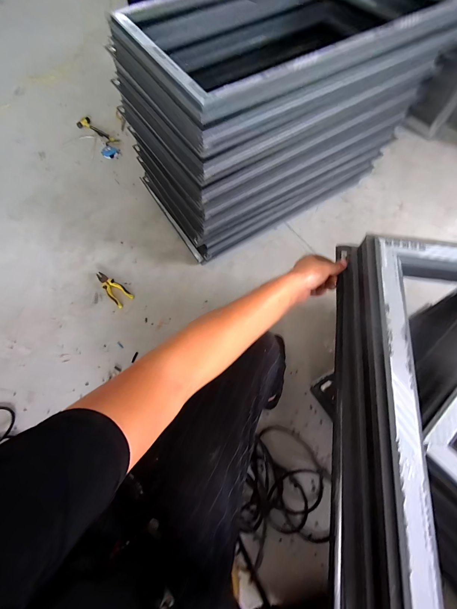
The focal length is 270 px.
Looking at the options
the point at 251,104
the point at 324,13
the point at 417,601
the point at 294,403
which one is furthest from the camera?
the point at 324,13

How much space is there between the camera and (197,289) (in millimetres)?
1108

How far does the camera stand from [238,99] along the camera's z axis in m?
0.591

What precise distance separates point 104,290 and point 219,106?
0.789m

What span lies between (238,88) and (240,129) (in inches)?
3.05

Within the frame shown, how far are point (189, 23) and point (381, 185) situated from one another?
1.034m

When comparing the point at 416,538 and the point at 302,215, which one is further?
the point at 302,215

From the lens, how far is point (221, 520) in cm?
40.7

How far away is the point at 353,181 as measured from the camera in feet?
4.086

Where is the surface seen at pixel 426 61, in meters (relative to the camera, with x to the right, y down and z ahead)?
(0.615, -0.754, 0.838)

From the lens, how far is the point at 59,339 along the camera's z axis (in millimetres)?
1004

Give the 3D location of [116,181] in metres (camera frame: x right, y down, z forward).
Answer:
(-0.556, -0.611, 1.342)

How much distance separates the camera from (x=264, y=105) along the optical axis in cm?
63.9

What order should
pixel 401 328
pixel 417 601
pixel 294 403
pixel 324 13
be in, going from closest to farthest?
pixel 417 601 < pixel 401 328 < pixel 294 403 < pixel 324 13

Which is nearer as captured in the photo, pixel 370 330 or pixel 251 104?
pixel 370 330

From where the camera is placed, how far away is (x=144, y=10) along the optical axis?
886 mm

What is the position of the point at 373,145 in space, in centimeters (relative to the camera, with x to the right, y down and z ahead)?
(58.4, -64.1, 108.9)

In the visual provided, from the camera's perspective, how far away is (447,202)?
124.6cm

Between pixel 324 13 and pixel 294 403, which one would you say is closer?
pixel 294 403

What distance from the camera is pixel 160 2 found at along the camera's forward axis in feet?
2.948

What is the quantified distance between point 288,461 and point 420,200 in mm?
1273

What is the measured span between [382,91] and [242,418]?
1045mm

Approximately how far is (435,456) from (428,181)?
1.396 metres
